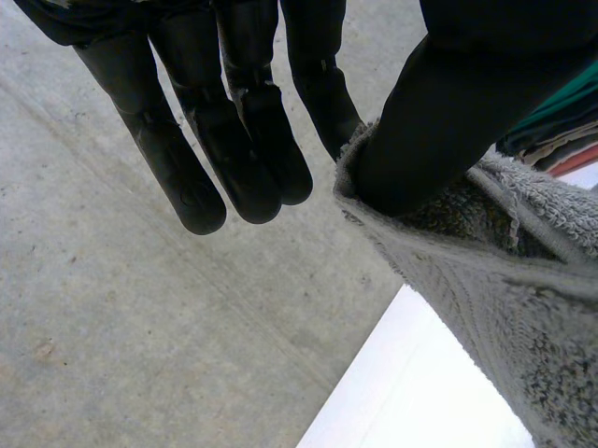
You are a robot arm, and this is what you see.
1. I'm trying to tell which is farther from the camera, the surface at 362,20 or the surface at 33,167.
The surface at 362,20 is farther.
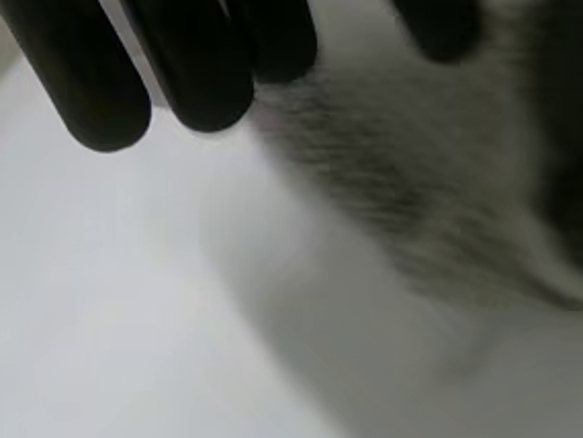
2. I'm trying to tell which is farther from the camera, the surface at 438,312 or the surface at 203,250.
The surface at 203,250 is farther.
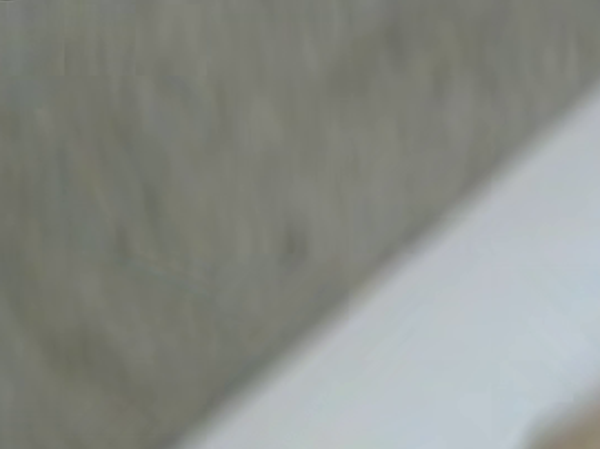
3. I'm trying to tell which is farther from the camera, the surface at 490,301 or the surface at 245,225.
The surface at 245,225 is farther.
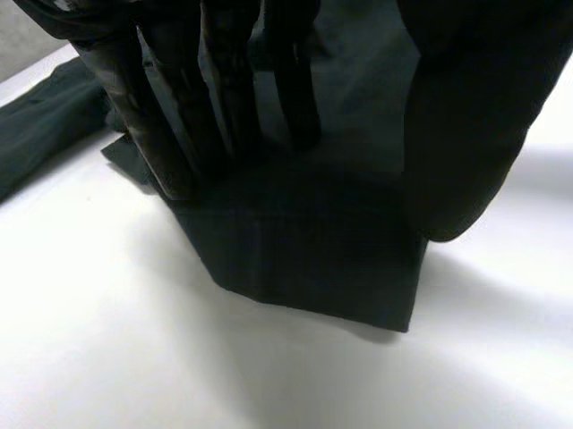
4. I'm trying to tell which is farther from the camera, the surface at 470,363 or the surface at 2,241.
The surface at 2,241 is farther.
